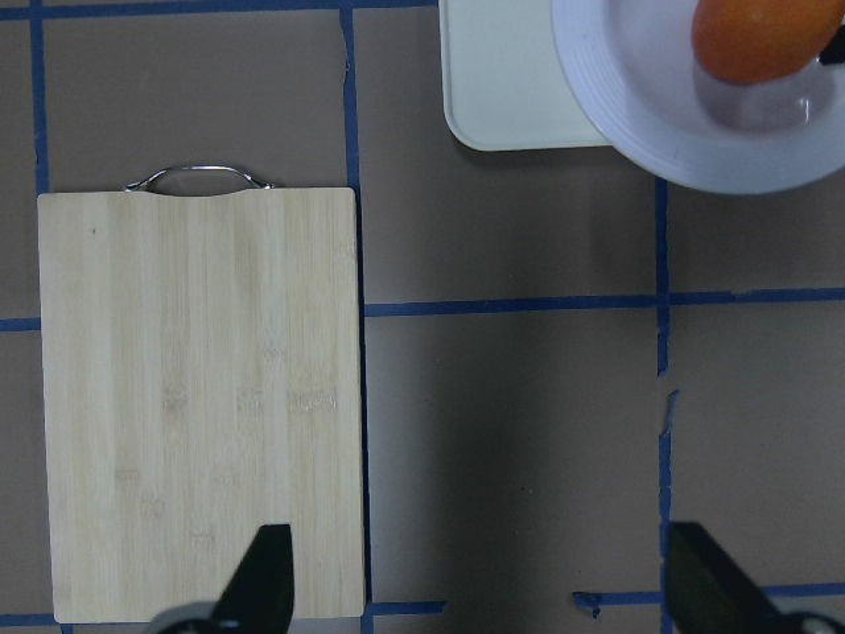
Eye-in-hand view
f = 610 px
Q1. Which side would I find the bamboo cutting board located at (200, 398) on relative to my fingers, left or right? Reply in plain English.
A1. The bamboo cutting board located at (200, 398) is positioned to the gripper's left.

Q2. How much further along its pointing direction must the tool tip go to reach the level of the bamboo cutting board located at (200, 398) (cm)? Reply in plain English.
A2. Counting only the direction the gripper points, the bamboo cutting board located at (200, 398) is ahead of the jaw tips by 30.9 cm.

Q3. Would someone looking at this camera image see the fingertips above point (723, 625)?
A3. Yes.

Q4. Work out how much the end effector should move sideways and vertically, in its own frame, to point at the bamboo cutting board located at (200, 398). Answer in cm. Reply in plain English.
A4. To line the gripper up with the bamboo cutting board located at (200, 398) in its own frame, it should move 19.0 cm left and 3.9 cm down.

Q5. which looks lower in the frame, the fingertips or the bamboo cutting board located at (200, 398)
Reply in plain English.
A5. The fingertips are lower in the frame.

